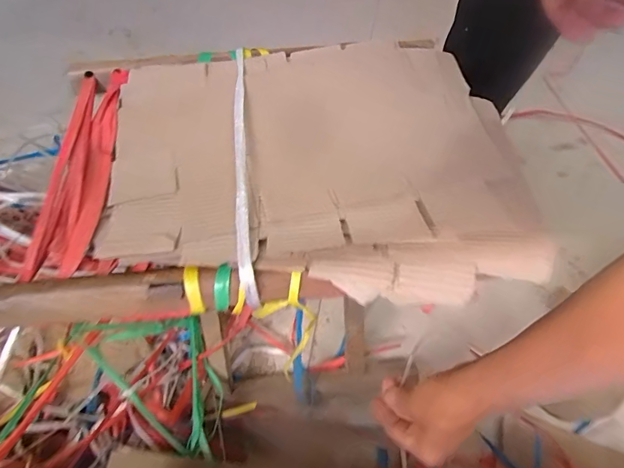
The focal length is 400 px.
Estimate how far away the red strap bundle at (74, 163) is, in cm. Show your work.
Opposite edges: (126, 69), (58, 275)
True span ≈ 15.2 cm
Span in pixels = √((126 - 58)² + (275 - 69)²) = 217 px
Distance from the camera = focal length × true span / span in pixels = 400 × 15.2 / 217 = 28.0 cm
